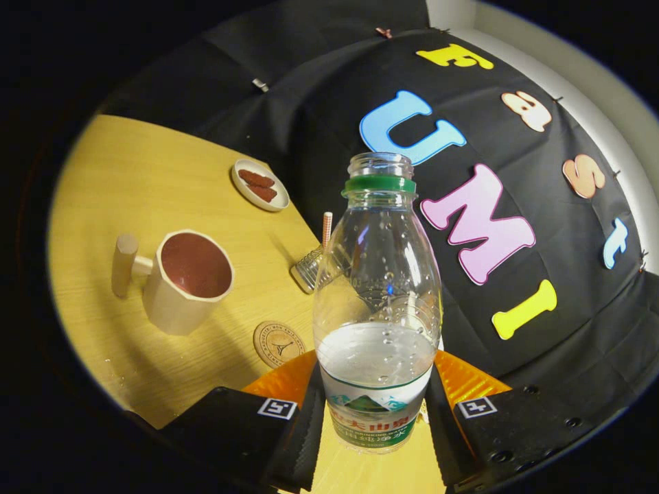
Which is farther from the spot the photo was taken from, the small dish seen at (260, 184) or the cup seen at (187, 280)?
The farther one is the small dish.
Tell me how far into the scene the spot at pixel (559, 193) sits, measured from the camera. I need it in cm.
Looks like 43.9 cm.
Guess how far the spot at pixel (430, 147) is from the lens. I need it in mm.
Depth: 597 mm.
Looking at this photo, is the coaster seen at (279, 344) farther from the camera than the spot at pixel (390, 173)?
yes
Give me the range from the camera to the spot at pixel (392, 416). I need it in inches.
3.1 in from the camera.
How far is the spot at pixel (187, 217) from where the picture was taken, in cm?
Roughly 37.7 cm.
